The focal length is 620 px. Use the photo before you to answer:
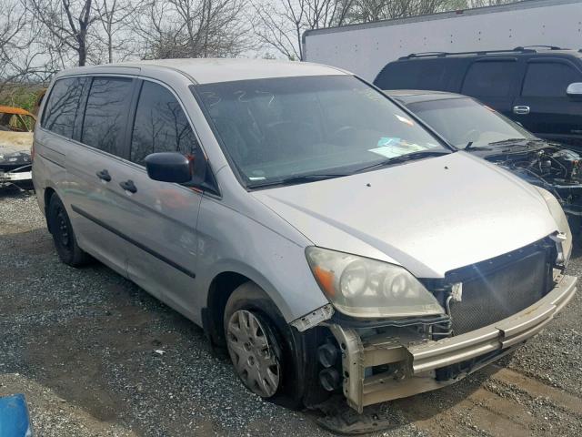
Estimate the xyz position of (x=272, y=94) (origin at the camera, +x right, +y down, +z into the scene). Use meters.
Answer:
(-0.12, -0.79, 3.98)

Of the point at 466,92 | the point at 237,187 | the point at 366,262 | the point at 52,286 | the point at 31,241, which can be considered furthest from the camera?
the point at 466,92

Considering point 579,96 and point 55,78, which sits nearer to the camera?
point 55,78

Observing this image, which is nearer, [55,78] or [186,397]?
[186,397]

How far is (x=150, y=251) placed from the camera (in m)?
4.07

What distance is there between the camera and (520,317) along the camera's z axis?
312 centimetres

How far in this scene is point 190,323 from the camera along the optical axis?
4461mm

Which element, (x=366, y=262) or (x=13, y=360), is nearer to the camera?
(x=366, y=262)

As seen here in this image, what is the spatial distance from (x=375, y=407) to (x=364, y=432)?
0.24 m

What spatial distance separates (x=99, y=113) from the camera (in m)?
4.87

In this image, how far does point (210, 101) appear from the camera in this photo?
12.4 feet

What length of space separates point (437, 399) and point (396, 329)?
30.5 inches

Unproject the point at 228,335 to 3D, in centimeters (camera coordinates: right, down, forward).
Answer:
(-35, 66, 351)

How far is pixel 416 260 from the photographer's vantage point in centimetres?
285

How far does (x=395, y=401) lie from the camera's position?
3.34m

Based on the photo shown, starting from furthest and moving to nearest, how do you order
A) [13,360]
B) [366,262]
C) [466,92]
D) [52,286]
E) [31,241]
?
1. [466,92]
2. [31,241]
3. [52,286]
4. [13,360]
5. [366,262]

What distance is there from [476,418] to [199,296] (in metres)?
1.66

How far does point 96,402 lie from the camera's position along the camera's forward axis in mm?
3449

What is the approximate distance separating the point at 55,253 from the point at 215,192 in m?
3.53

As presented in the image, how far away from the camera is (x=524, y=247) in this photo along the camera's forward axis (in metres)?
3.15

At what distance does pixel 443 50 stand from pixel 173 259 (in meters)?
8.40

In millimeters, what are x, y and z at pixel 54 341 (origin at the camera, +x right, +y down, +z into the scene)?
(-1620, 843, 4254)

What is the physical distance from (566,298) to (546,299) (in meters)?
0.16
